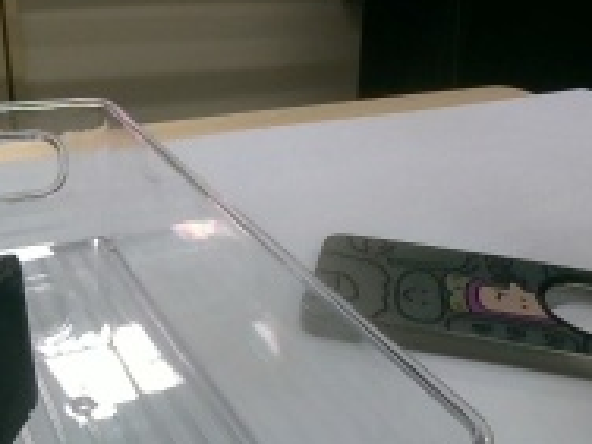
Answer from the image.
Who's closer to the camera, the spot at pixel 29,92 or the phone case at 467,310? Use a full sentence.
Of the spot at pixel 29,92 and the phone case at 467,310, nearest the camera position is the phone case at 467,310.
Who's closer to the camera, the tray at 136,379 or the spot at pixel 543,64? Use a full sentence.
Of the tray at 136,379 and the spot at pixel 543,64, nearest the camera position is the tray at 136,379.
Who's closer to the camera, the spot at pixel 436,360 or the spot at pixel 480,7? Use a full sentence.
Of the spot at pixel 436,360 and the spot at pixel 480,7, nearest the camera position is the spot at pixel 436,360.
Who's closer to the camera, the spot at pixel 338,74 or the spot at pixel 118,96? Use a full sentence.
Of the spot at pixel 338,74 and the spot at pixel 118,96, nearest the camera position is the spot at pixel 118,96.
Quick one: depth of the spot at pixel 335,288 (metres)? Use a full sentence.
The estimated depth of the spot at pixel 335,288 from the camera is 0.30 metres.
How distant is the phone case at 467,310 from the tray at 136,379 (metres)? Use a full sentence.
The Euclidean distance from the tray at 136,379 to the phone case at 467,310 measures 0.14 metres.
